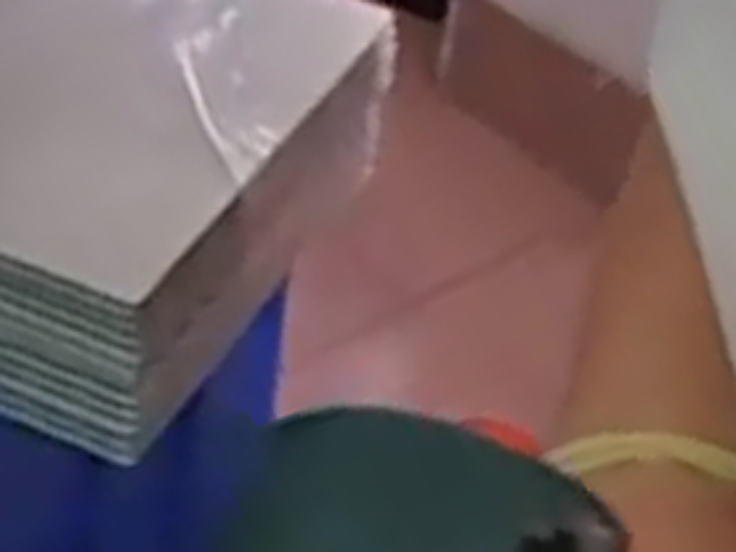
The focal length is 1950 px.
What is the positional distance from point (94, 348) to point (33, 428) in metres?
0.055

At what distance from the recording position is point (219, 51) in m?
0.886

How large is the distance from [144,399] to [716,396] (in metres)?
0.445

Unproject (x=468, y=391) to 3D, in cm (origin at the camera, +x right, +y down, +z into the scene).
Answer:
(9.2, 10.7, 181.1)

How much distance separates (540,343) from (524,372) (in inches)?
1.60

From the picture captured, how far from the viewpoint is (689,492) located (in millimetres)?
321

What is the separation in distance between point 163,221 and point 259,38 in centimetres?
12.7

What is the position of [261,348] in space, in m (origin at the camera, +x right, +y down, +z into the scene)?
(-0.049, 0.033, 0.890)

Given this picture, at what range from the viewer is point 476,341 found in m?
1.806

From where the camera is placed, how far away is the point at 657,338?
39.2cm

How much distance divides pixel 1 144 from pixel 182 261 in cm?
10.9

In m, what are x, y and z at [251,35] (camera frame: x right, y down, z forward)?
(-0.054, -0.110, 0.897)

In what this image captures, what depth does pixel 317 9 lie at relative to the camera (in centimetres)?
93.3

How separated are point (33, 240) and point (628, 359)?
17.63 inches

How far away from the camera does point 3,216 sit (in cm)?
79.8

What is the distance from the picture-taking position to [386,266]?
174.5cm

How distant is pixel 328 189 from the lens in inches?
36.19

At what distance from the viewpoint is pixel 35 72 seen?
0.894 metres
